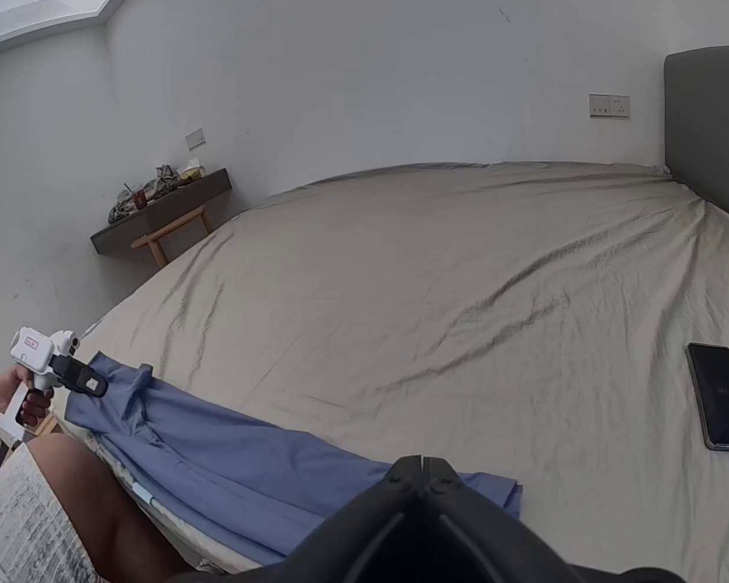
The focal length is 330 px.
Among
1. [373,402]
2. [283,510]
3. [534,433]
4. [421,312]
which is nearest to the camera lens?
[283,510]

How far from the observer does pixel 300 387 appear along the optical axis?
432mm

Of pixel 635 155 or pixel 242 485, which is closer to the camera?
pixel 242 485

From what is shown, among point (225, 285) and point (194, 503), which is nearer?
point (194, 503)

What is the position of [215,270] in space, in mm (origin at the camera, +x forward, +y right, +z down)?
(957, -454, -68)

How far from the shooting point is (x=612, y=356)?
0.317 meters

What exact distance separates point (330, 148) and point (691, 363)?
162.2 cm

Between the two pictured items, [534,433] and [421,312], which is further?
[421,312]

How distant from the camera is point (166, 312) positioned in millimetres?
793

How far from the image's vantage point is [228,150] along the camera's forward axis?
5.824 feet

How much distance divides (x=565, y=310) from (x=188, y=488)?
1.748 feet

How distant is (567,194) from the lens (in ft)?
2.648

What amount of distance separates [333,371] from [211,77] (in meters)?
1.930

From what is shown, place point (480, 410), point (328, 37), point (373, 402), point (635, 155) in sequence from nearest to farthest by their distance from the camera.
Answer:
1. point (480, 410)
2. point (373, 402)
3. point (635, 155)
4. point (328, 37)

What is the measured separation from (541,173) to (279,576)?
1.255 meters

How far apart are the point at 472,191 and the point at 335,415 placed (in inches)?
33.20

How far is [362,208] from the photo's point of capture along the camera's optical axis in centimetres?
106.8

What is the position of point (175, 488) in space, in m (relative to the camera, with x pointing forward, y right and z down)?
(0.299, -0.226, 0.213)

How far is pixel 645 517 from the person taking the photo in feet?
0.526

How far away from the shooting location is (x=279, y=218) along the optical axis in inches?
49.73

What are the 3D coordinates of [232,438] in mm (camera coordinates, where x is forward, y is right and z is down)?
(351, -161, 167)

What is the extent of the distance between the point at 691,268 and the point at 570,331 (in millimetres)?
327

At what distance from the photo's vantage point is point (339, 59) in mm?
1294
